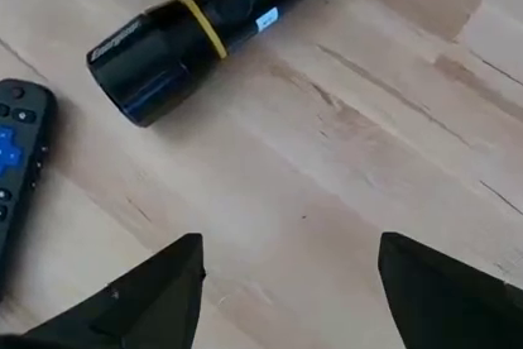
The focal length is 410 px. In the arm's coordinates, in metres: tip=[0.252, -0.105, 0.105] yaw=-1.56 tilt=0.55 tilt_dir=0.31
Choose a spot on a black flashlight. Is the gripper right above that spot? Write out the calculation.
Black flashlight: pixel (154, 60)
Where the gripper would land: (315, 251)
Gap right in the image ≈ -0.073 m
Gap up in the image ≈ 0.090 m
Image right, in the arm's axes = (cos(yaw), sin(yaw)) = (cos(-1.56), sin(-1.56)) = (0.011, -1.000)
Image up, in the arm's axes = (-sin(yaw), cos(yaw)) = (1.000, 0.011)
Move = gap right * image right + gap up * image up = -0.073 * (0.011, -1.000) + 0.090 * (1.000, 0.011) = (0.089, 0.074) m
Target = tip + move = (0.252, -0.105) + (0.089, 0.074) = (0.341, -0.031) m
Distance to move = sqrt(0.089^2 + 0.074^2) = 0.116 m
Lined up (within 0.02 m)? 0.116 >= 0.02, so no
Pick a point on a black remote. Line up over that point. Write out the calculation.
Black remote: pixel (5, 159)
Where the gripper would land: (315, 251)
Gap right in the image ≈ -0.170 m
Gap up in the image ≈ 0.049 m
Image right, in the arm's axes = (cos(yaw), sin(yaw)) = (cos(-1.56), sin(-1.56)) = (0.011, -1.000)
Image up, in the arm's axes = (-sin(yaw), cos(yaw)) = (1.000, 0.011)
Move = gap right * image right + gap up * image up = -0.170 * (0.011, -1.000) + 0.049 * (1.000, 0.011) = (0.047, 0.171) m
Target = tip + move = (0.252, -0.105) + (0.047, 0.171) = (0.299, 0.066) m
Distance to move = sqrt(0.047^2 + 0.171^2) = 0.177 m
Already lined up (within 0.02 m)? 0.177 >= 0.02, so no
